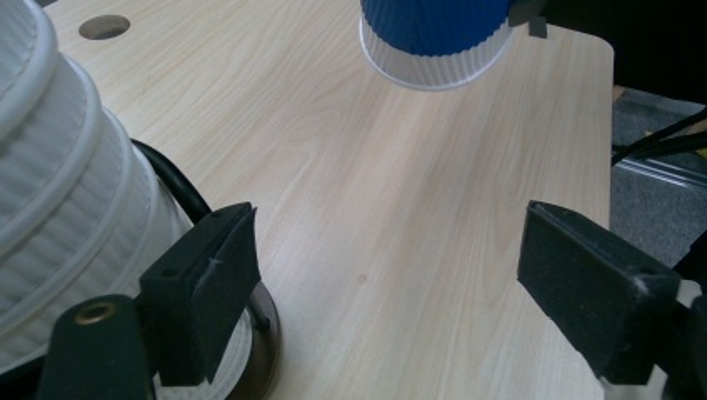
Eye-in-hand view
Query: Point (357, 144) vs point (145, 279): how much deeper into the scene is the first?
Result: 9.4 inches.
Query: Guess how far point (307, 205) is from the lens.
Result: 10.4 inches.
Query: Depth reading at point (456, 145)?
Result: 12.1 inches.
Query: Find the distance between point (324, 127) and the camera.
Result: 12.3 inches.
